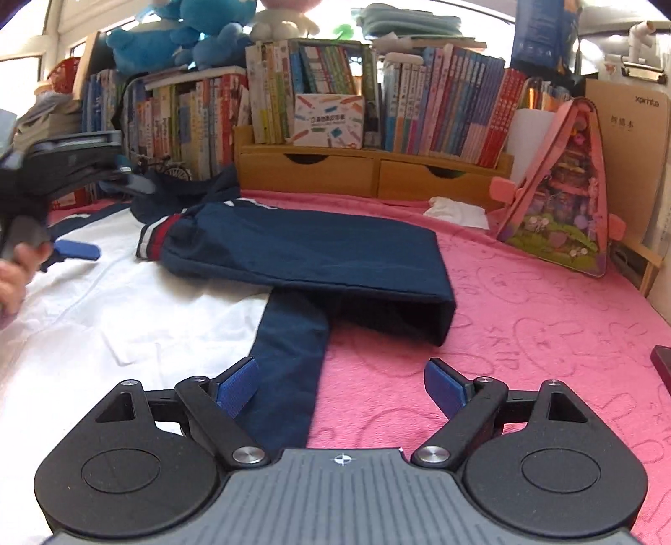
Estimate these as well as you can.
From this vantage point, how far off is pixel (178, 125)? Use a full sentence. From the lens, pixel (178, 125) is about 48 cm away.
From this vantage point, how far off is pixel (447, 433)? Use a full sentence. From the lens, pixel (447, 433) is about 6 cm away.
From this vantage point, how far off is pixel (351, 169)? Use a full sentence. From the lens, pixel (351, 169) is about 49 cm away.
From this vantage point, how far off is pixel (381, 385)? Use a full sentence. From the lens, pixel (381, 385) is about 18 cm away.
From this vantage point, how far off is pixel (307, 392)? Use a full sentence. From the lens, pixel (307, 392) is about 16 cm away.
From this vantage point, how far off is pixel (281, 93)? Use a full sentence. From the lens, pixel (281, 93) is about 48 cm away.
